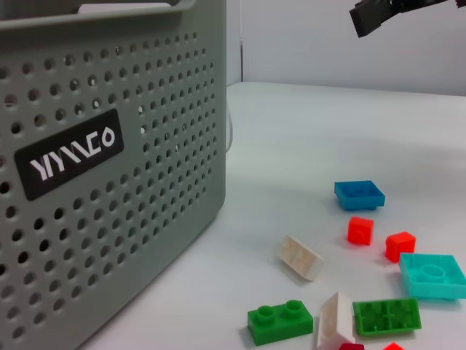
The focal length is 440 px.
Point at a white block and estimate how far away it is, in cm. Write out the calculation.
Position in the image: (296, 255)
Edge pixels: (281, 245), (319, 272)
Apparent size = √((319 − 281)² + (272 − 245)²) = 47 px
Physical size ≈ 3.2 cm
Distance = focal length × physical size ÷ apparent size = 440 × 3.2 ÷ 47 = 30.0 cm
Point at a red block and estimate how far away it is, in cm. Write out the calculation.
Position in the image: (402, 242)
Edge pixels: (386, 247), (414, 247)
Apparent size = 414 − 386 = 28 px
Physical size ≈ 1.8 cm
Distance = focal length × physical size ÷ apparent size = 440 × 1.8 ÷ 28 = 28.3 cm
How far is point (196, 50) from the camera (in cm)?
27.3
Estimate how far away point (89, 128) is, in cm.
19.9
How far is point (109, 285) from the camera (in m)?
0.230
